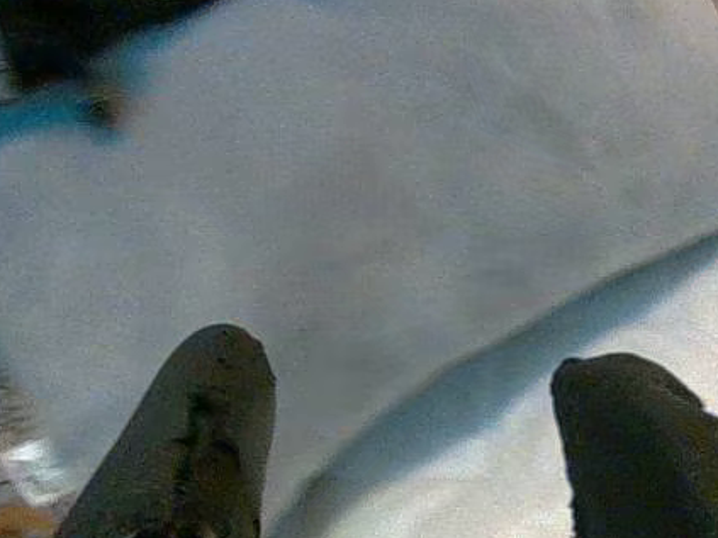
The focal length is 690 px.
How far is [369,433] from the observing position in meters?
0.336

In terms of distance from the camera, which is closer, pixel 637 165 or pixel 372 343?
pixel 372 343

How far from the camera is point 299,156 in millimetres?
275

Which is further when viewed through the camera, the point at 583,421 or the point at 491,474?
the point at 491,474

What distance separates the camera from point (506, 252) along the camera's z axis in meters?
0.309

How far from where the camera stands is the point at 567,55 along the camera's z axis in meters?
0.319

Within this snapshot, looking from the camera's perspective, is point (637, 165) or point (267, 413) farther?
point (637, 165)

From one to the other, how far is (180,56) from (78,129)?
0.164ft

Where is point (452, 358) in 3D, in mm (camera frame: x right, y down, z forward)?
(43, 42, 312)

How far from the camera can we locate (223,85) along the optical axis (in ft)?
0.910

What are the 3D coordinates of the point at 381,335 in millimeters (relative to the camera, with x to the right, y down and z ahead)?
(9, 28, 289)

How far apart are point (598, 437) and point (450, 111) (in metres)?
0.229

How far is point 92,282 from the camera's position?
0.264 metres

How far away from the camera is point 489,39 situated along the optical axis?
1.007 ft

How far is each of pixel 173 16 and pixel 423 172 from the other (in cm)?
12.3

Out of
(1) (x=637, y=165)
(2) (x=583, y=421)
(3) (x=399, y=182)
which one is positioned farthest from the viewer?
(1) (x=637, y=165)

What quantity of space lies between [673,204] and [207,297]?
0.242 meters

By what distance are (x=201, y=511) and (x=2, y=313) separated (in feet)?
0.814

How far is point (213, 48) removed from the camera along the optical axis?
0.283 metres

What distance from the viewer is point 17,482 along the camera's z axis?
28.7cm

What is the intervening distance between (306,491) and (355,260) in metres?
0.118

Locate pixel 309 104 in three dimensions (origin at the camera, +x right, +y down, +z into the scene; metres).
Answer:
(-0.020, -0.065, 0.280)

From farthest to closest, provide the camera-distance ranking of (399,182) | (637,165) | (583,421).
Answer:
(637,165)
(399,182)
(583,421)
